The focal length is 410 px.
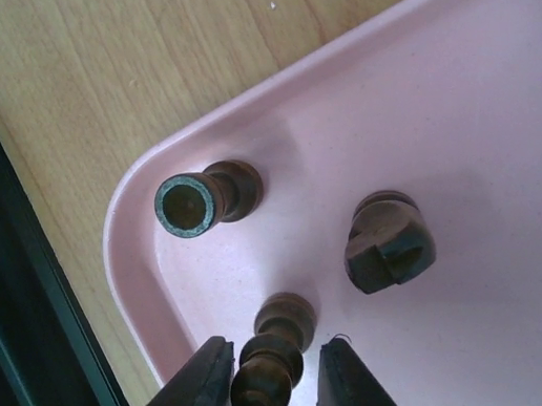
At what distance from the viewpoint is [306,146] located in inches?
4.21

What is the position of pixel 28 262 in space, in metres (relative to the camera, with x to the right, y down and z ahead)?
(-0.085, 0.021, 0.144)

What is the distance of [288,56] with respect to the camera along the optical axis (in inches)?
4.23

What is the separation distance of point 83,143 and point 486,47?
4.44 inches

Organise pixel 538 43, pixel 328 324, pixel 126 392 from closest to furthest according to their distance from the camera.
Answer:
1. pixel 538 43
2. pixel 328 324
3. pixel 126 392

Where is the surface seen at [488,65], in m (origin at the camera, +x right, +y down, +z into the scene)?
(0.050, -0.032, 0.094)

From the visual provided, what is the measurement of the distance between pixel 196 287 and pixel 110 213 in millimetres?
32

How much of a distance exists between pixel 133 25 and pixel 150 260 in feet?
0.221

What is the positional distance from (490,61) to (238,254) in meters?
0.079

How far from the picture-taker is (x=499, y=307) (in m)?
0.101

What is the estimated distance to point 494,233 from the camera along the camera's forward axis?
0.323 ft

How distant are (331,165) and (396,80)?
0.084 ft

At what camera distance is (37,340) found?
0.149 m

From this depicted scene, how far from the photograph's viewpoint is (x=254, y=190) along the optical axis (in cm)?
10.6

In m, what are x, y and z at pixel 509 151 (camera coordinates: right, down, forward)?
(0.056, -0.012, 0.095)

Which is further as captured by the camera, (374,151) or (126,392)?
(126,392)

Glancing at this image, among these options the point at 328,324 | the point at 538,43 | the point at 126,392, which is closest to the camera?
the point at 538,43

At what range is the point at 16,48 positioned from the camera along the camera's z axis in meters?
0.127

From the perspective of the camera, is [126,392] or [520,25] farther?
[126,392]

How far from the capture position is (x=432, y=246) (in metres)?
0.070

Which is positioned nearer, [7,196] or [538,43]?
[538,43]

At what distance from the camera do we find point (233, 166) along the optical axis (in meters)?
0.105

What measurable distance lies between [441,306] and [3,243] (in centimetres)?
14.5
